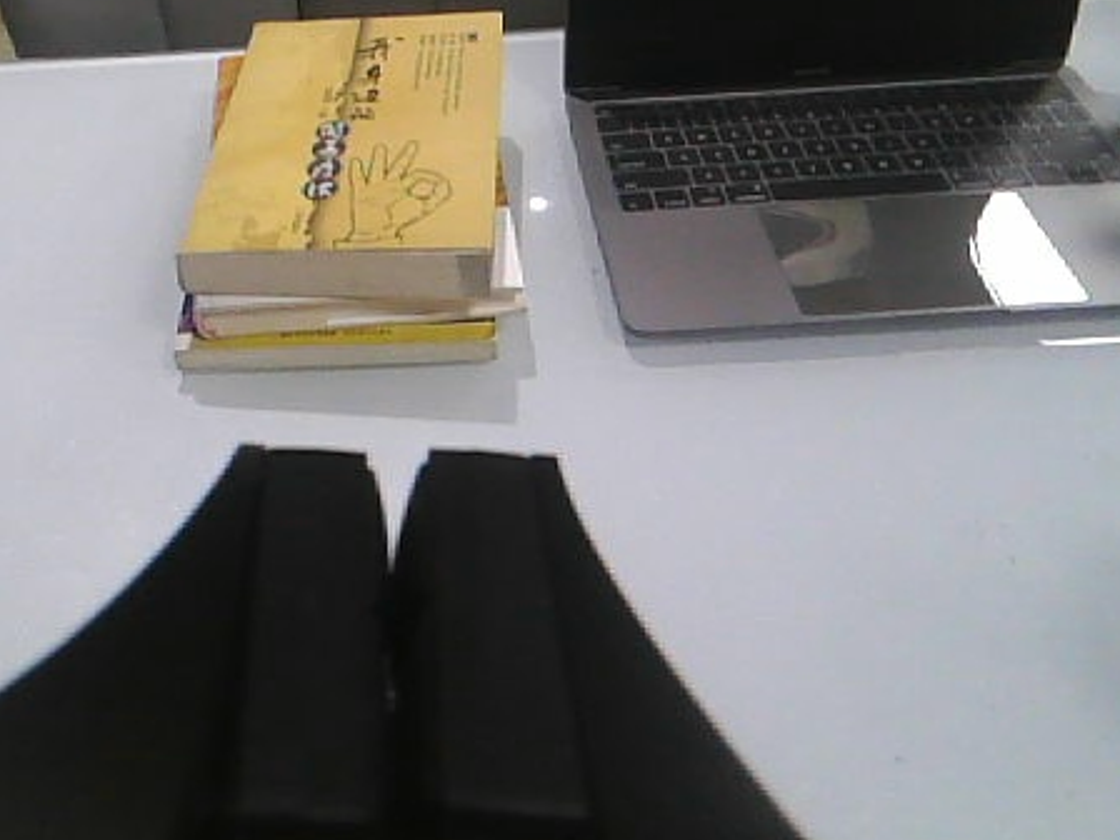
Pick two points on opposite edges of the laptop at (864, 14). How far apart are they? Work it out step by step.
Physical size: about 29.7 cm
Edges: (568, 31), (1077, 2)
Size in pixels = sqrt((1077 - 568)^2 + (31 - 2)^2) = 510 px
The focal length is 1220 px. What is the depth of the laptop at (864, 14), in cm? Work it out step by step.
Distance from the camera = focal length * physical size / size in pixels = 1220 * 29.7 / 510 = 71.0 cm
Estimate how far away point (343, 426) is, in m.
0.557
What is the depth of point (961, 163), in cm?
67.0
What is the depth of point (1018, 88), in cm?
72.3
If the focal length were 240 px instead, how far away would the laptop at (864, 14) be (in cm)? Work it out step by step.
Distance from the camera = focal length * physical size / size in pixels = 240 * 29.7 / 510 = 14.0 cm
